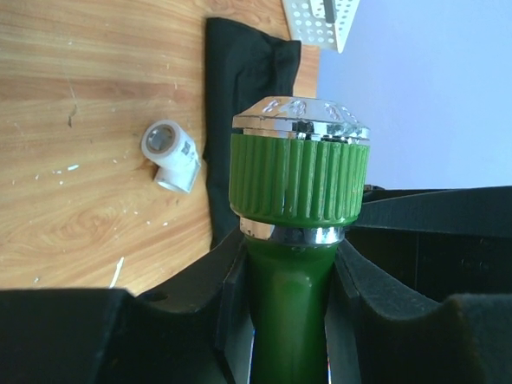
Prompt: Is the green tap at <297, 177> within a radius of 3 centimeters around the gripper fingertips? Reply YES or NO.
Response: NO

